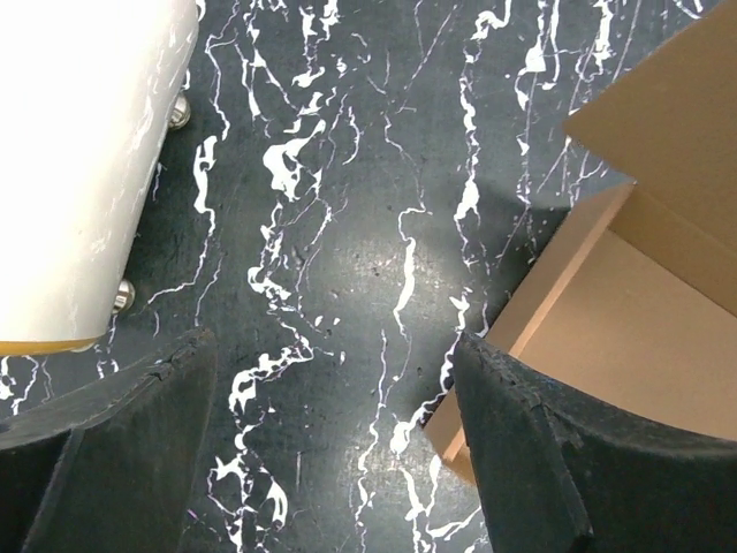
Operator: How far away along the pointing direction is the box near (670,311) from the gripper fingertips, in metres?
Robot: approx. 0.113 metres
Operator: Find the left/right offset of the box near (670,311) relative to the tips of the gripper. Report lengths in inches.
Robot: right 8.7 inches
